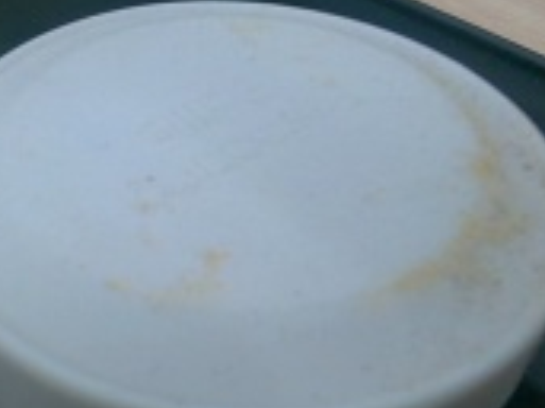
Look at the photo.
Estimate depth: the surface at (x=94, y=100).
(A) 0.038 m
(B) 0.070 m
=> (B) 0.070 m
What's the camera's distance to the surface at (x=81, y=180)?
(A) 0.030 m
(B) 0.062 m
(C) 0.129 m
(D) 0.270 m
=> (B) 0.062 m
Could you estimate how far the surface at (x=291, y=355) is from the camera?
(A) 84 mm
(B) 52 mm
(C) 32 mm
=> (B) 52 mm
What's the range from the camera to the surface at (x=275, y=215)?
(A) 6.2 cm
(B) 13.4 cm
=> (A) 6.2 cm
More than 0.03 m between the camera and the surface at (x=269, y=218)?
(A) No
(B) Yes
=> (B) Yes
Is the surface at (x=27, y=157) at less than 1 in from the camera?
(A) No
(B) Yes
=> (A) No
